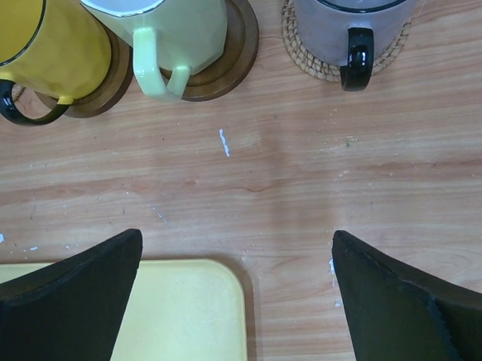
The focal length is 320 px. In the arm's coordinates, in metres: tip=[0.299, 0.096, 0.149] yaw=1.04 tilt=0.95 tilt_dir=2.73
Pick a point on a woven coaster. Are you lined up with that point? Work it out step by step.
Woven coaster: pixel (310, 64)
Going straight down, the gripper lands at: (267, 229)
Gap right in the image ≈ 0.038 m
Gap up in the image ≈ 0.142 m
Image right, in the arm's axes = (cos(yaw), sin(yaw)) = (cos(1.04), sin(1.04)) = (0.506, 0.862)
Image up, in the arm's axes = (-sin(yaw), cos(yaw)) = (-0.862, 0.506)
Move = gap right · image right + gap up · image up = 0.038 · (0.506, 0.862) + 0.142 · (-0.862, 0.506) = (-0.103, 0.105) m
New position = tip + move = (0.299, 0.096) + (-0.103, 0.105) = (0.196, 0.201) m
Distance to move = √((-0.103)² + 0.105²) = 0.147 m
Lined up (within 0.02 m)? 0.147 ≥ 0.02, so no
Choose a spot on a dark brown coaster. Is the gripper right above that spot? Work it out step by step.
Dark brown coaster: pixel (108, 93)
Going straight down, the gripper lands at: (267, 229)
Gap right in the image ≈ -0.147 m
Gap up in the image ≈ 0.127 m
Image right, in the arm's axes = (cos(yaw), sin(yaw)) = (cos(1.04), sin(1.04)) = (0.506, 0.862)
Image up, in the arm's axes = (-sin(yaw), cos(yaw)) = (-0.862, 0.506)
Move = gap right · image right + gap up · image up = -0.147 · (0.506, 0.862) + 0.127 · (-0.862, 0.506) = (-0.184, -0.062) m
New position = tip + move = (0.299, 0.096) + (-0.184, -0.062) = (0.115, 0.034) m
Distance to move = √((-0.184)² + (-0.062)²) = 0.194 m
Lined up (within 0.02 m)? 0.194 ≥ 0.02, so no
